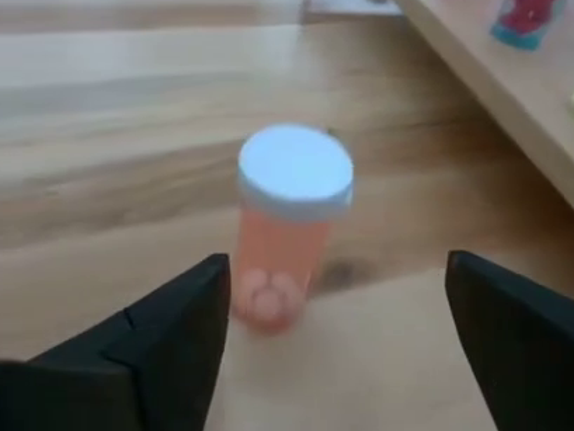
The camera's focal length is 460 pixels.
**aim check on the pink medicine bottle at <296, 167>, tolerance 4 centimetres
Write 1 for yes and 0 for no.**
1

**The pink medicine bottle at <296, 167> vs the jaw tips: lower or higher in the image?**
higher

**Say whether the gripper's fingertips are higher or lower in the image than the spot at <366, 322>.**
higher

